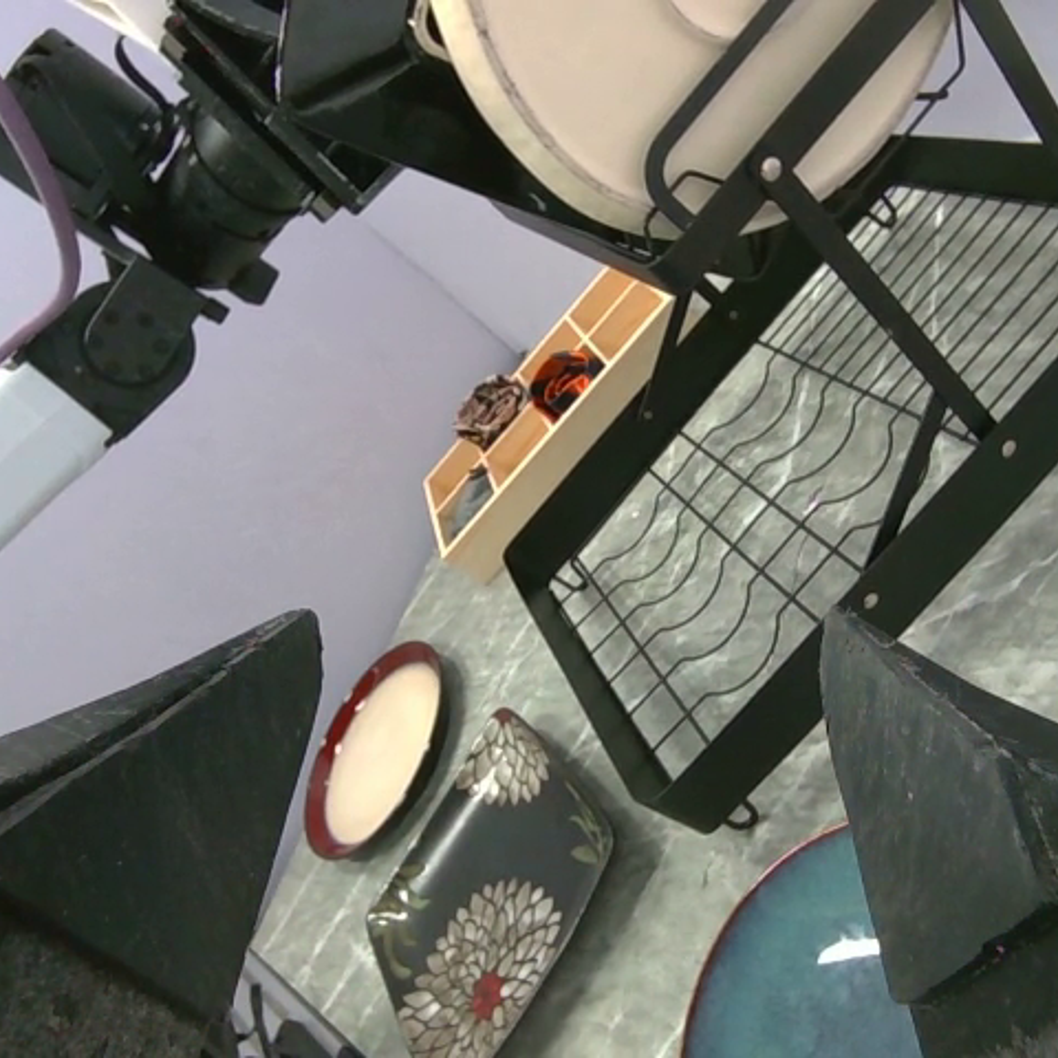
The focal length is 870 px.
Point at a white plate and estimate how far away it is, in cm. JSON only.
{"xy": [576, 82], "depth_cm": 28.9}
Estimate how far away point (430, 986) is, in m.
0.563
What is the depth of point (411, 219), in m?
0.948
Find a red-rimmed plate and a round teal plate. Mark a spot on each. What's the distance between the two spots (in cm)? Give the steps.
Red-rimmed plate: pixel (382, 750), depth ≈ 78.4 cm
Round teal plate: pixel (792, 986), depth ≈ 38.6 cm
Gap across the image ≈ 28.2 cm
Depth gap = 78.4 - 38.6 = 39.8 cm
Total distance = √(gap across the image² + depth gap²) = √(28.2² + 39.8²) = 48.8 cm
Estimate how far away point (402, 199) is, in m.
0.922
